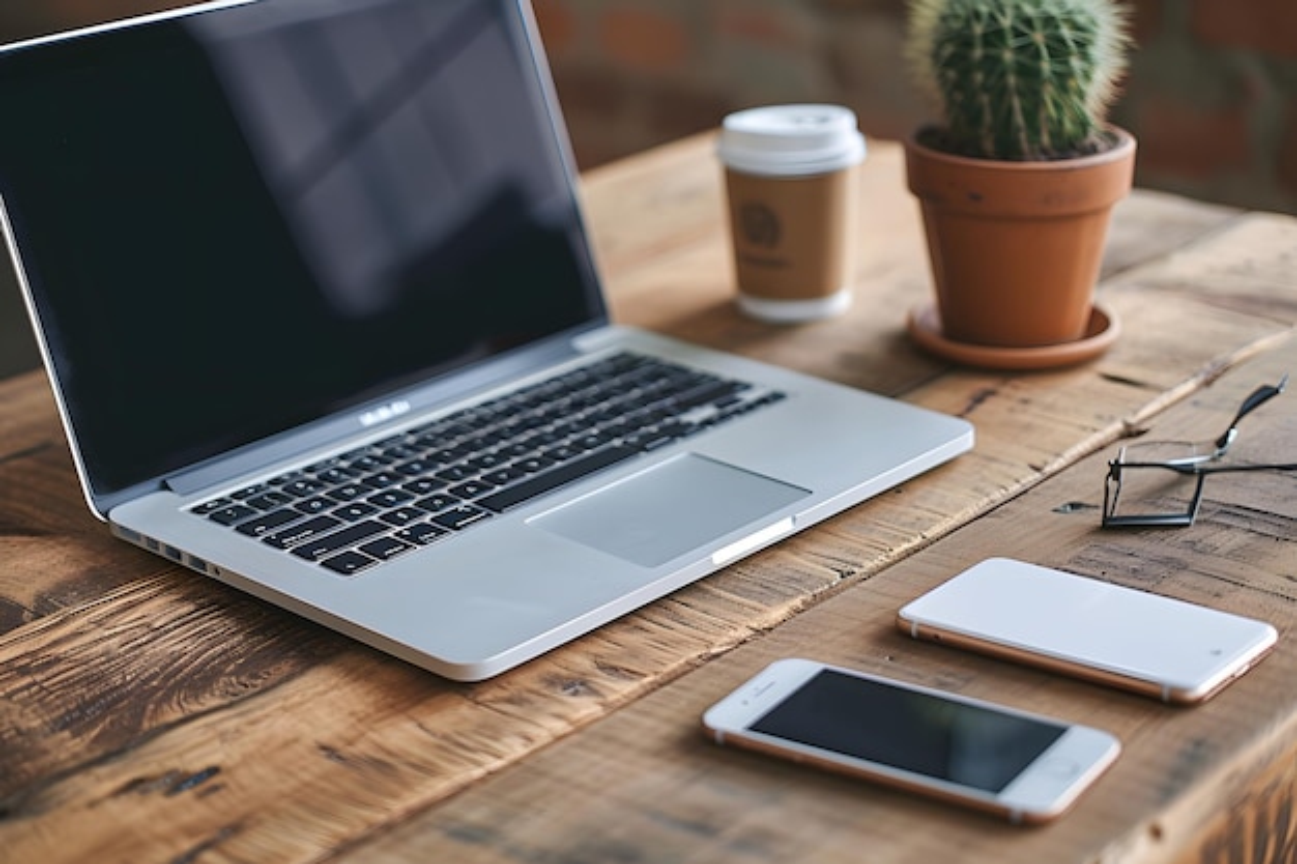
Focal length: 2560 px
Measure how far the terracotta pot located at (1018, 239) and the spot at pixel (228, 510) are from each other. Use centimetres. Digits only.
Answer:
40.1
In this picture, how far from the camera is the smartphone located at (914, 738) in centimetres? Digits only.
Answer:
91.8
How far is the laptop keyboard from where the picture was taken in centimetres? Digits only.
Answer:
112.0
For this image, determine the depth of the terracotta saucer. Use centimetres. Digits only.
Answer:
123.9
